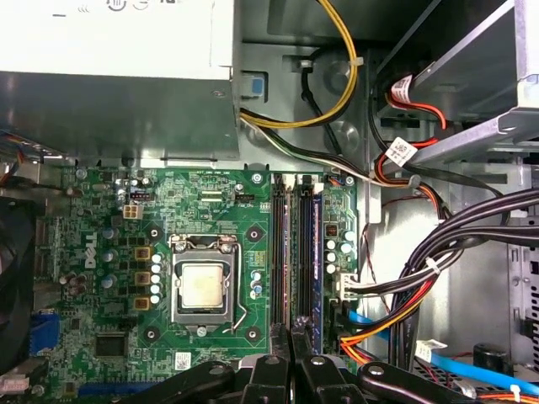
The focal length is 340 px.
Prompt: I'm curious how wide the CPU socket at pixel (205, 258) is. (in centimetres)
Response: ~4.7 centimetres

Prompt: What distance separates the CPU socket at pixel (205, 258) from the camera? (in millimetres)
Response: ~247 millimetres

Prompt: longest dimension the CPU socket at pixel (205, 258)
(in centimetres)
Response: ~6.7 centimetres

